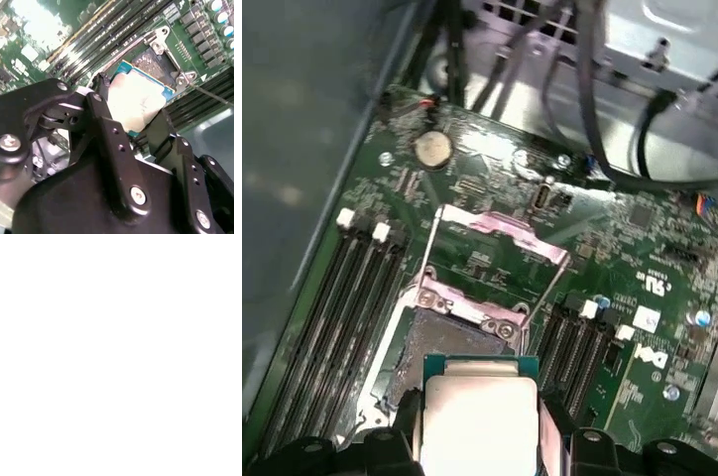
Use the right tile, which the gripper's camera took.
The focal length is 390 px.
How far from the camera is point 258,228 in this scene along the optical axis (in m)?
0.153

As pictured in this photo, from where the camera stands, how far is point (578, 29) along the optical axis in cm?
16.1

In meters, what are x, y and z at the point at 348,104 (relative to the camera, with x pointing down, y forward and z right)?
(-0.066, 0.191, -0.065)

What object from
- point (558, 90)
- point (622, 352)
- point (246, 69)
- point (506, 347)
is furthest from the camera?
point (558, 90)

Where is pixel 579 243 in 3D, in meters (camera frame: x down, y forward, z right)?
(0.003, 0.225, 0.056)

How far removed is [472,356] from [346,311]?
92 millimetres

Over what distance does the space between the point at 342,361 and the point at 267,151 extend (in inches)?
4.91

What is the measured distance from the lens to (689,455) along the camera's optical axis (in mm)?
102

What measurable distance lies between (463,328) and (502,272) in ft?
0.124

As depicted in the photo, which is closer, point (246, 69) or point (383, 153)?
point (246, 69)

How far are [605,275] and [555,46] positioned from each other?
14.2 cm

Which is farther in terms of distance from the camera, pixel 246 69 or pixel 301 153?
pixel 301 153

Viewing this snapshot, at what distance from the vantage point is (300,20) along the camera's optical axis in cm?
12.7

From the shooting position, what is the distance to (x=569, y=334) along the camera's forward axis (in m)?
0.215

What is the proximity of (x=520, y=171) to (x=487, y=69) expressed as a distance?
0.237 feet

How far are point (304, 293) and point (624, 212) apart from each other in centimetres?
18.6

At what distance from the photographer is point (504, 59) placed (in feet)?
0.806

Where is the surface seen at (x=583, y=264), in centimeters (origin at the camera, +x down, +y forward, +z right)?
(1.5, 22.3, 5.8)

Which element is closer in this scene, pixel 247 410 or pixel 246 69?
pixel 246 69

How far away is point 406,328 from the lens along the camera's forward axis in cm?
21.5

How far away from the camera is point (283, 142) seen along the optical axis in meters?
0.147

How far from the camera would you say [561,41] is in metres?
0.239

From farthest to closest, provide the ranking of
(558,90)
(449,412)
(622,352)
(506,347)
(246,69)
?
(558,90), (506,347), (622,352), (449,412), (246,69)
